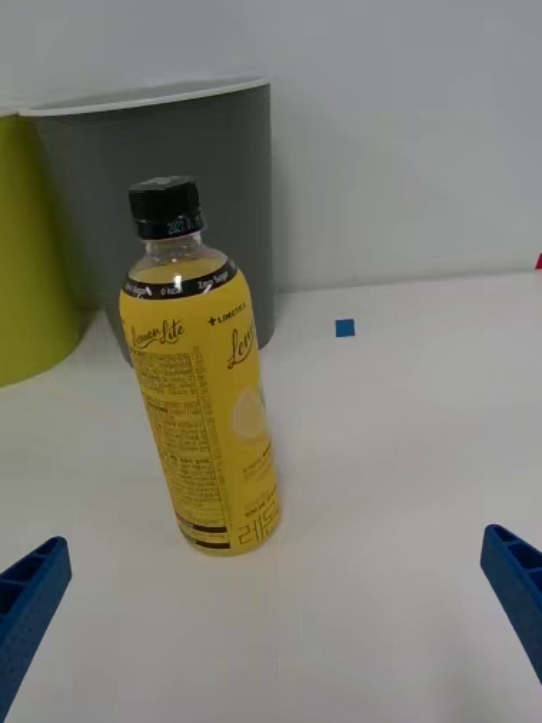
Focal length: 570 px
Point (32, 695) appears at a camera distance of 256 millimetres.
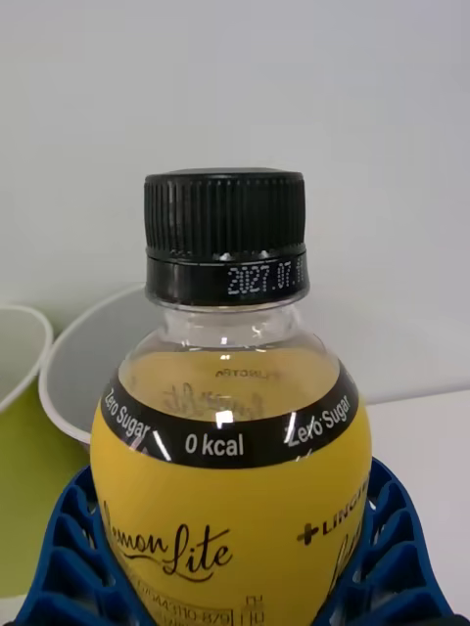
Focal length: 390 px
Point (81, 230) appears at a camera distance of 352 millimetres.
